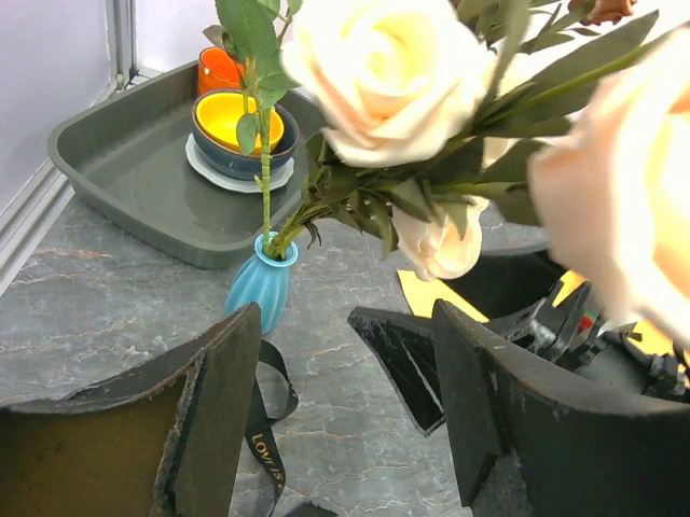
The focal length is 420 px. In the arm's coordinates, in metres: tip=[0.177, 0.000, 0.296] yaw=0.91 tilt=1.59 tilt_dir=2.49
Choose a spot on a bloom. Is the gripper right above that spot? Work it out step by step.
Bloom: at (391, 67)
Going straight down, the gripper lands at: (227, 493)
Error right in the picture ~ -0.006 m (as if seen from straight overhead; perspective puts the point's pixel right of the landing spot)
Error up in the picture ~ 0.064 m
Picture right, in the arm's axes = (cos(yaw), sin(yaw)) = (cos(0.91), sin(0.91)) = (0.614, 0.790)
Picture up, in the arm's axes = (-sin(yaw), cos(yaw)) = (-0.790, 0.614)
Move = error right * picture right + error up * picture up = -0.006 * (0.614, 0.790) + 0.064 * (-0.790, 0.614) = (-0.054, 0.035) m
New position = tip + move = (0.177, 0.000) + (-0.054, 0.035) = (0.123, 0.035) m
Length of the move = sqrt((-0.054)**2 + 0.035**2) = 0.064 m
Lined up (within 0.02 m)? 0.064 >= 0.02, so no
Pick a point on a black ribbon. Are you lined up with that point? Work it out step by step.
Black ribbon: at (260, 436)
Going straight down, the gripper lands at: (227, 493)
Error right in the picture ~ 0.021 m
Error up in the picture ~ 0.049 m
Picture right, in the arm's axes = (cos(yaw), sin(yaw)) = (cos(0.91), sin(0.91)) = (0.614, 0.790)
Picture up, in the arm's axes = (-sin(yaw), cos(yaw)) = (-0.790, 0.614)
Move = error right * picture right + error up * picture up = 0.021 * (0.614, 0.790) + 0.049 * (-0.790, 0.614) = (-0.026, 0.047) m
New position = tip + move = (0.177, 0.000) + (-0.026, 0.047) = (0.151, 0.047) m
Length of the move = sqrt((-0.026)**2 + 0.047**2) = 0.054 m
Lined up (within 0.02 m)? 0.054 >= 0.02, so no
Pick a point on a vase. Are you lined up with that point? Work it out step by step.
Vase: at (262, 279)
Going straight down, the gripper lands at: (227, 493)
Error right in the picture ~ -0.011 m (as if seen from straight overhead; perspective puts the point's pixel right of the landing spot)
Error up in the picture ~ 0.153 m
Picture right, in the arm's axes = (cos(yaw), sin(yaw)) = (cos(0.91), sin(0.91)) = (0.614, 0.790)
Picture up, in the arm's axes = (-sin(yaw), cos(yaw)) = (-0.790, 0.614)
Move = error right * picture right + error up * picture up = -0.011 * (0.614, 0.790) + 0.153 * (-0.790, 0.614) = (-0.128, 0.085) m
New position = tip + move = (0.177, 0.000) + (-0.128, 0.085) = (0.049, 0.085) m
Length of the move = sqrt((-0.128)**2 + 0.085**2) = 0.154 m
Lined up (within 0.02 m)? 0.154 >= 0.02, so no
